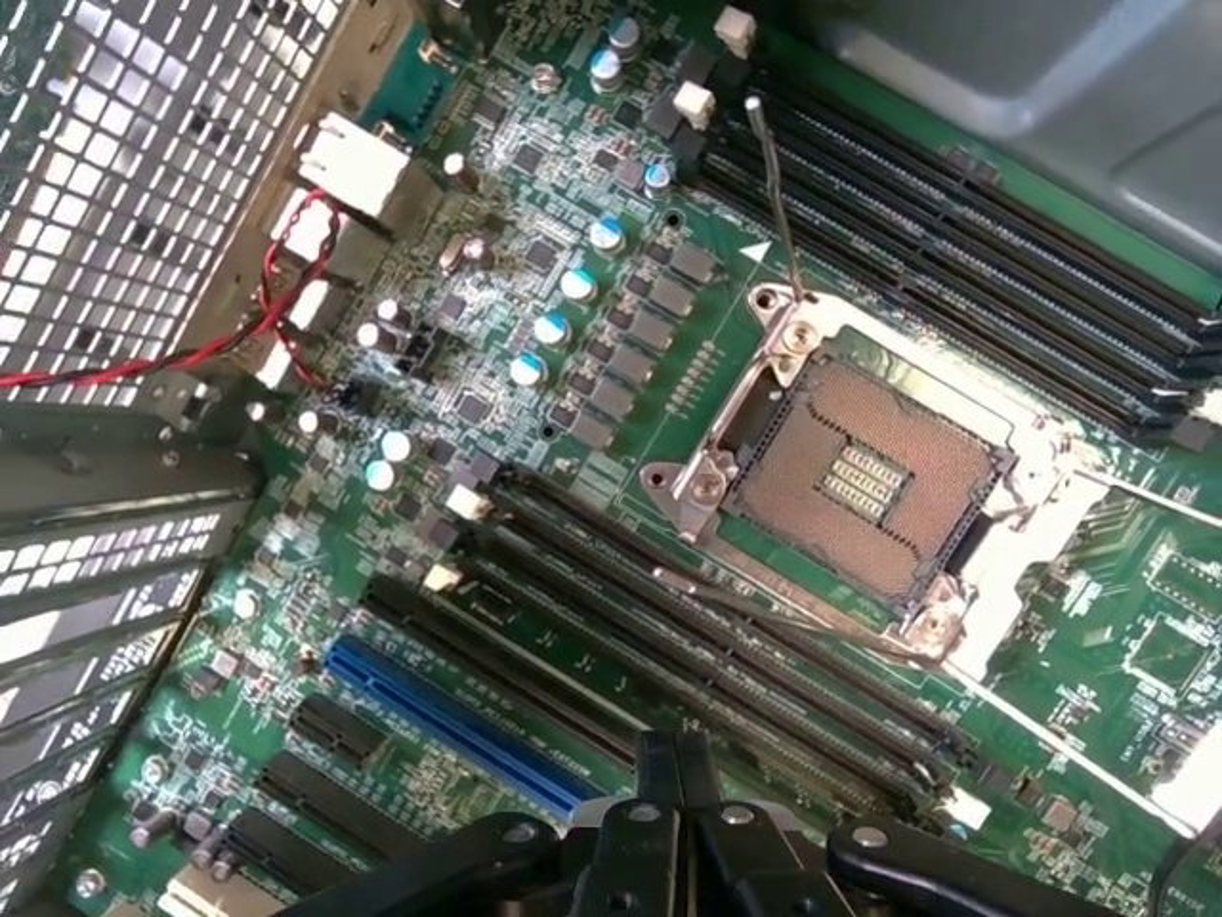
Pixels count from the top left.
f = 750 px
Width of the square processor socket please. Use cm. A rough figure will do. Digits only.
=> 6
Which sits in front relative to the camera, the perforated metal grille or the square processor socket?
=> perforated metal grille
